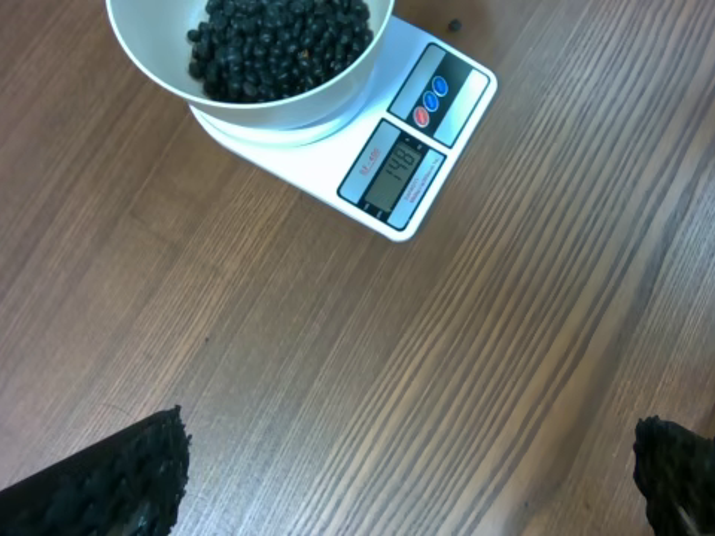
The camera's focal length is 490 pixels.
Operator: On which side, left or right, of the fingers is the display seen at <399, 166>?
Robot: Left
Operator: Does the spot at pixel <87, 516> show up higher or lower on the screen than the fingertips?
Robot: Lower
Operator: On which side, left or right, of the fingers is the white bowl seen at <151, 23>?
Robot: Left
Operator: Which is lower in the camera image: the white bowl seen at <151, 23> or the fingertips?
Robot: The fingertips
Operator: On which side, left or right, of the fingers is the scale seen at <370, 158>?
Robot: Left
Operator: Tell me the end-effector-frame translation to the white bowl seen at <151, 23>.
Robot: Left: 16.9 centimetres, up: 7.9 centimetres, forward: 26.2 centimetres
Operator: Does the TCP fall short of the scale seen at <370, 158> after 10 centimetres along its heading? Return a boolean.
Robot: True
